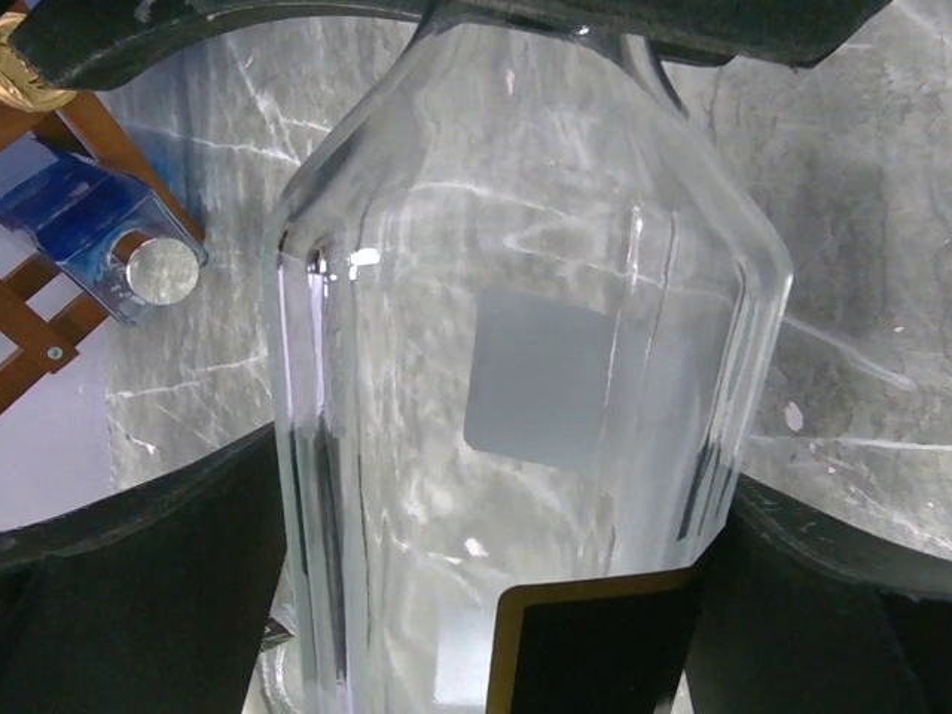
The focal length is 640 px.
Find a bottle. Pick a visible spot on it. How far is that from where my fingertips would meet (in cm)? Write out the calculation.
Where the fingertips would meet: at (474, 436), depth ≈ 14.9 cm
Bottle: at (97, 222), depth ≈ 31.8 cm
Ahead = object depth − fingertip depth = 31.8 − 14.9 = 16.9 cm
Right of the fingertips ≈ -19.6 cm
Down from the fingertips ≈ -8.7 cm
Total distance = √(ahead² + right² + down²) = √(16.9² + (-19.6)² + (-8.7)²) = 27.3 cm
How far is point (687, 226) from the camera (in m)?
0.069
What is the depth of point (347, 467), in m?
0.078
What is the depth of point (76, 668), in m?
0.070
